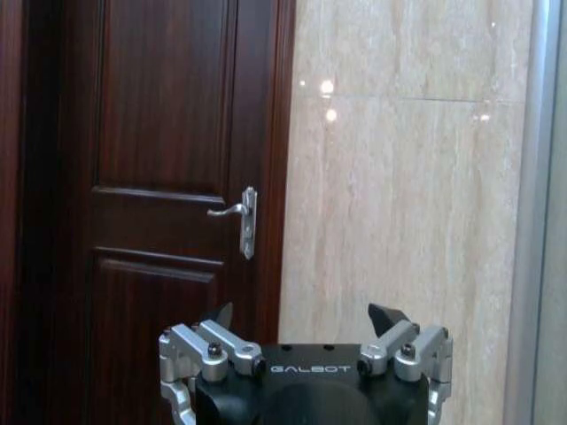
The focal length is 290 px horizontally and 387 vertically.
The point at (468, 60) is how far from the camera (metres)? 0.630 metres
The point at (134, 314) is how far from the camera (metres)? 0.857 metres
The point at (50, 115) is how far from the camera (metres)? 0.852 metres
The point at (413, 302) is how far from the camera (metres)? 0.650 metres
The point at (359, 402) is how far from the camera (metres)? 0.119 metres
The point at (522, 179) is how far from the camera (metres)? 0.612 metres
